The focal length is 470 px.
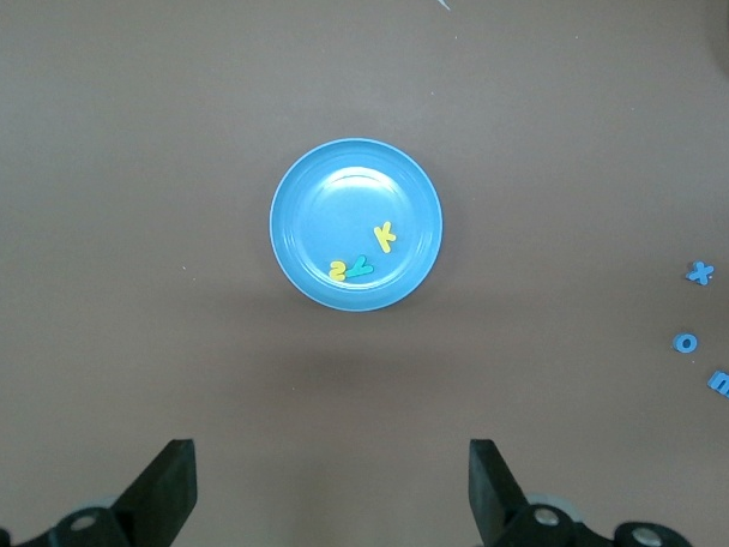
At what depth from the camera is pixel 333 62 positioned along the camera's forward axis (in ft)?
1.730

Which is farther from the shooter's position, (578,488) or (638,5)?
(578,488)

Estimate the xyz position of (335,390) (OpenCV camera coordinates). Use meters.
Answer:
(-0.037, 0.148, 0.588)

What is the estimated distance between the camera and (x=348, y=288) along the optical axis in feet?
1.823

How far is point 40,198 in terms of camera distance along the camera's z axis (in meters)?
0.552

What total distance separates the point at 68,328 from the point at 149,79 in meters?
0.320

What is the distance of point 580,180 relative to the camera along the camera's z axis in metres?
0.547

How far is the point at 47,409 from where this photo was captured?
1.948ft

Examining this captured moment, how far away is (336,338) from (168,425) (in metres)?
0.248

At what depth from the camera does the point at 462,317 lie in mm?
573

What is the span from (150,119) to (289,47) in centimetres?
18.2

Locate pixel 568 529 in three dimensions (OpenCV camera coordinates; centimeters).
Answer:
(4.4, 5.5, 10.0)

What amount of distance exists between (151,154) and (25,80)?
0.163 meters

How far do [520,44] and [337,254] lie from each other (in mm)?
318

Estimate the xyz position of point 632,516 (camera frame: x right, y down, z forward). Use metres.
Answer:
(0.357, 0.324, 0.615)

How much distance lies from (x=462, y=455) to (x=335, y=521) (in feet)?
0.630

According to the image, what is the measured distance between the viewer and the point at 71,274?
567 millimetres

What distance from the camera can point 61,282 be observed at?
1.864ft

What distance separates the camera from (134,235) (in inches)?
22.00

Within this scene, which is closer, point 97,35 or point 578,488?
point 97,35

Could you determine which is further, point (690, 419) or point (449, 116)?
point (690, 419)
